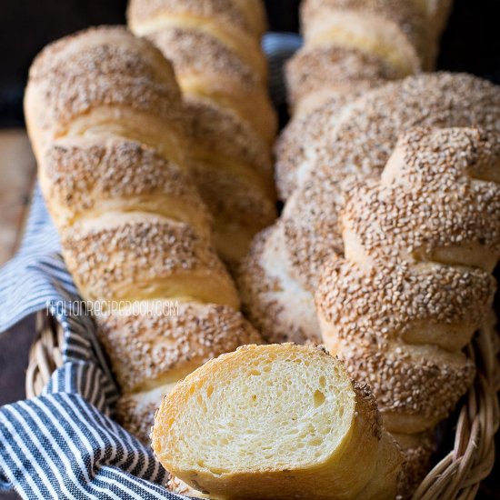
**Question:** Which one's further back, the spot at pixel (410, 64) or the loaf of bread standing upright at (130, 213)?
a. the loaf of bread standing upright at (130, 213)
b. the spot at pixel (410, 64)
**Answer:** b

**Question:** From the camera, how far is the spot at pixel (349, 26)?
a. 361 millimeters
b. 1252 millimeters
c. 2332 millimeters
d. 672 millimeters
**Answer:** d

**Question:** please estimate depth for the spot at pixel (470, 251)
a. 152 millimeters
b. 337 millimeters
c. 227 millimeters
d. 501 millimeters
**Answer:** d

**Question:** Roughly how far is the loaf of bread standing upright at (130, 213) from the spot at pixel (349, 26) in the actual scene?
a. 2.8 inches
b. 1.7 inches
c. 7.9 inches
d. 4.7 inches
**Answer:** c

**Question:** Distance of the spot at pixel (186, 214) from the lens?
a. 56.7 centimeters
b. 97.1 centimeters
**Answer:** a

